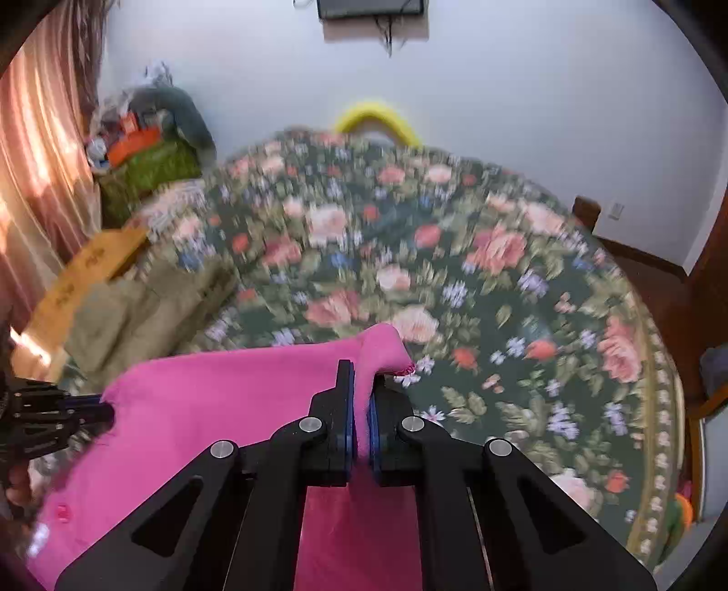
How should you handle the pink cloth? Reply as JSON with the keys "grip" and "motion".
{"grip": "pinch a fold firmly between the fingertips", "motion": "lift and move slowly so it does not snag or slip"}
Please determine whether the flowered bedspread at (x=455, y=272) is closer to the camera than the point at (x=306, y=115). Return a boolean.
true
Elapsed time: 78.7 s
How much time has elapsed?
78.7 s
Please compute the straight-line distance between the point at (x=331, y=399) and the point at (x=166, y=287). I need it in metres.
0.374
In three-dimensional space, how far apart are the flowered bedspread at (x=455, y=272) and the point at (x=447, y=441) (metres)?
0.223
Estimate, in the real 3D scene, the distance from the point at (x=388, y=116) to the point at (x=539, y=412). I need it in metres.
1.178
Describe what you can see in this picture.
A two-fingered gripper holds up part of a bright pink cloth over a bed with a dark green floral cover, with another gripper at the left, a curtain, and a pale wall behind.
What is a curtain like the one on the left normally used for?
It is used to cover a window and keep out light.
